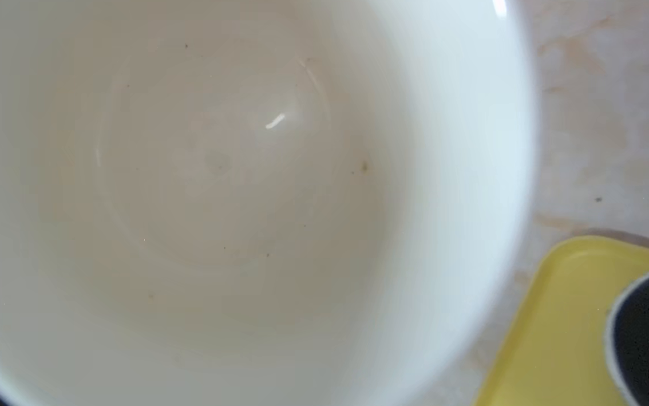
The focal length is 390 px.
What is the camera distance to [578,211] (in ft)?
1.197

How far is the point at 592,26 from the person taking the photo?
42.3cm

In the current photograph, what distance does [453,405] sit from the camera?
14.75 inches

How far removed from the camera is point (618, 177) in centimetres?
35.4

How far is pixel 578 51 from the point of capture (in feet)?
1.387

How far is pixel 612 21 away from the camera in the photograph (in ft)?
1.348

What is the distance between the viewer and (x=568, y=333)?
1.101 feet

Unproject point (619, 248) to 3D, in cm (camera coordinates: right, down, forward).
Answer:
(20.0, 2.6, 32.9)

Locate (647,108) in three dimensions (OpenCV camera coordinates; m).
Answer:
(0.248, -0.074, 0.359)

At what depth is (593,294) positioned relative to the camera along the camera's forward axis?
334mm

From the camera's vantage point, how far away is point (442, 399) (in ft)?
1.255

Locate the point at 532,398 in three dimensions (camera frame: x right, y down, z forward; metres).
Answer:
(0.141, 0.126, 0.335)
